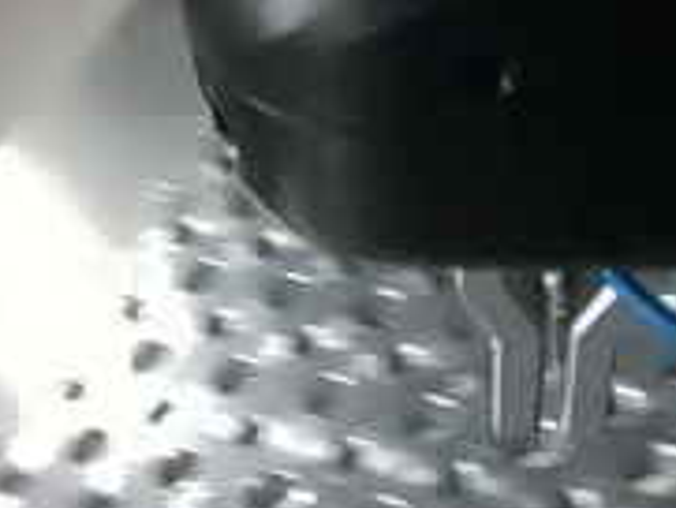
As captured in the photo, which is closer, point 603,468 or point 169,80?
point 603,468

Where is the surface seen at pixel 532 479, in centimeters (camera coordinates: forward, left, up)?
(17.7, -3.1, -3.6)

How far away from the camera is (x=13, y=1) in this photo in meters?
0.329

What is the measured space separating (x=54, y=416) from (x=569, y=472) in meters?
0.101

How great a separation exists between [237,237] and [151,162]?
36mm

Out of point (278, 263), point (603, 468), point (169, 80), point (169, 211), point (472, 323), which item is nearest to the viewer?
point (603, 468)

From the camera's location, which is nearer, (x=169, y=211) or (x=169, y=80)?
(x=169, y=211)

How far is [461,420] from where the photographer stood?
0.189m

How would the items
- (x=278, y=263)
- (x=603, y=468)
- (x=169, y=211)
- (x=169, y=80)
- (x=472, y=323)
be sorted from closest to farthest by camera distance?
1. (x=603, y=468)
2. (x=472, y=323)
3. (x=278, y=263)
4. (x=169, y=211)
5. (x=169, y=80)

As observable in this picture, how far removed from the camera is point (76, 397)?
0.222m

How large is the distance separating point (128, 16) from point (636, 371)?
17.6cm

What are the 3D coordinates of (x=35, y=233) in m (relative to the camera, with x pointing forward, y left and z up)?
(0.258, 0.065, 0.004)

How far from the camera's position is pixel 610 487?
0.172 meters

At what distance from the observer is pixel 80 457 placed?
0.212m

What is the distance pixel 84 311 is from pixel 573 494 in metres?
0.111

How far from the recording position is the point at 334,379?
204 millimetres

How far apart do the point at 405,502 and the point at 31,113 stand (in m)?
0.154

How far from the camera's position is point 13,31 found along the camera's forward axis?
31.9 cm

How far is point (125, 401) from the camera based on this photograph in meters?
0.217

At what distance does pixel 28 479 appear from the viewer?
212 mm

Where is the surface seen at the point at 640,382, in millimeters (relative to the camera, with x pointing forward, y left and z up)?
(182, -50, -21)

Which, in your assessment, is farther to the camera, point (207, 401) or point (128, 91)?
point (128, 91)

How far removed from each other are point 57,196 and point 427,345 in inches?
4.08
